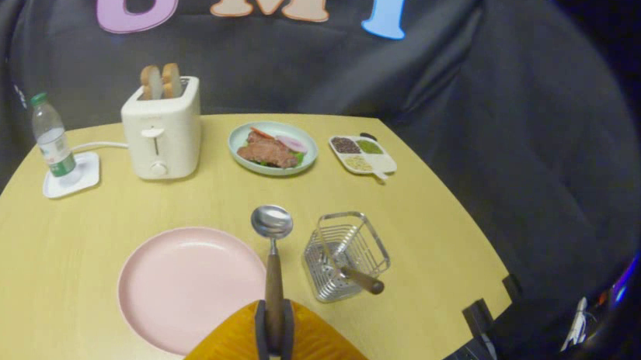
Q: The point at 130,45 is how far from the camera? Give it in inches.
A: approximately 18.7 in
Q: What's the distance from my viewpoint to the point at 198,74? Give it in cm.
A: approximately 64.2 cm
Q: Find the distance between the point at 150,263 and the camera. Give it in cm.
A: approximately 27.0 cm
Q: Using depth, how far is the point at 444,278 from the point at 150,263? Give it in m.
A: approximately 0.491 m
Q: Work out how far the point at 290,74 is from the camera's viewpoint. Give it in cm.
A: approximately 75.6 cm
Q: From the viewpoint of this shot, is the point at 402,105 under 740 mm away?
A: no
